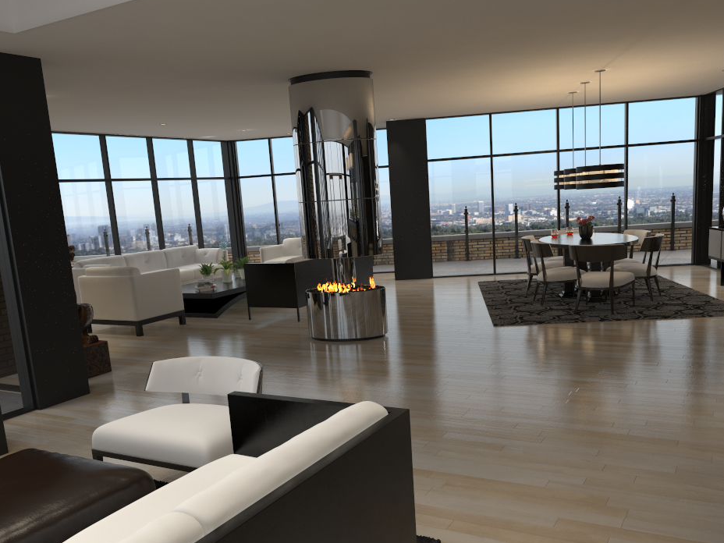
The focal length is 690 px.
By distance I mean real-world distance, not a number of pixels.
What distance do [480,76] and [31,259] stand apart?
5.10 meters

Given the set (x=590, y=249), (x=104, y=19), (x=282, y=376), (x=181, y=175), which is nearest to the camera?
(x=104, y=19)

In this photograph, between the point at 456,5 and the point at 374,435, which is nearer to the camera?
the point at 374,435

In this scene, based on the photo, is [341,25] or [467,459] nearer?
[467,459]

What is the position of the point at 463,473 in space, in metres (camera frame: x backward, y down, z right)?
(-3.65, 1.09, 0.55)

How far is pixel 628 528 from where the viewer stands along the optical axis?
2.94 m

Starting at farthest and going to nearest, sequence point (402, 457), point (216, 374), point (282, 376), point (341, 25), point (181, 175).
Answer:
point (181, 175)
point (282, 376)
point (341, 25)
point (216, 374)
point (402, 457)

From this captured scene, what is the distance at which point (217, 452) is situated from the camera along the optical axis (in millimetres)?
3186

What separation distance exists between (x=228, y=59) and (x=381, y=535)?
4.86m

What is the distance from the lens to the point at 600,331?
6962mm

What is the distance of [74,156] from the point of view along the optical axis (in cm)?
1062

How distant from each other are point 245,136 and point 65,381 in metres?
8.20

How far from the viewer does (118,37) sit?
508 cm

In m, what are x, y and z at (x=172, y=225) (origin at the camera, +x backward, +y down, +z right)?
(-12.37, -0.82, -3.37)

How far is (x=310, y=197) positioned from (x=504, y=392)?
314 centimetres

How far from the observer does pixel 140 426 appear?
3.43 meters

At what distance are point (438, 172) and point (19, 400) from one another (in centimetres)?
829

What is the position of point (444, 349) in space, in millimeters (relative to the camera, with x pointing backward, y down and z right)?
(-6624, 760, 796)

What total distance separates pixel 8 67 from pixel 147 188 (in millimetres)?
6629

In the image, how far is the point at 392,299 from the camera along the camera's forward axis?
32.9 feet

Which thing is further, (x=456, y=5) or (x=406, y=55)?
(x=406, y=55)

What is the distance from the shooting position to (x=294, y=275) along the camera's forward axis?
8662 millimetres

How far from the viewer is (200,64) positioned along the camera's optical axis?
623 centimetres
